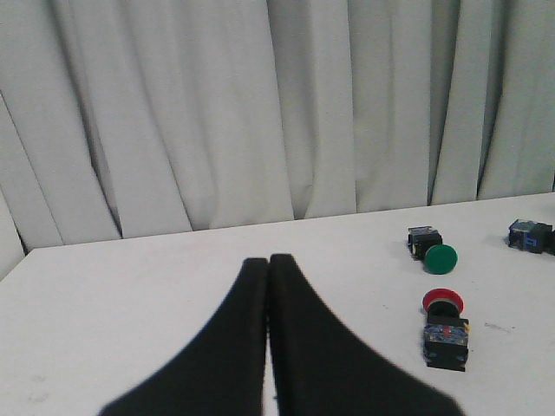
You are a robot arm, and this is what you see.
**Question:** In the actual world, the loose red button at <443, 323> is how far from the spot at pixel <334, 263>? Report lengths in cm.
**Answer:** The distance is about 18.8 cm.

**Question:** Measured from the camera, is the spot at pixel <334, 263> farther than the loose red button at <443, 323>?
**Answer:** yes

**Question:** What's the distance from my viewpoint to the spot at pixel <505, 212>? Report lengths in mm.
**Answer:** It's 648 mm away.

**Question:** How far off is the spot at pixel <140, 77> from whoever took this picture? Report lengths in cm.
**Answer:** Approximately 59.2 cm.

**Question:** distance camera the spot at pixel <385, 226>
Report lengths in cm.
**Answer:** 64.2 cm, roughly.

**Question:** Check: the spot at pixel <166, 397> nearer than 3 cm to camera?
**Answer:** no

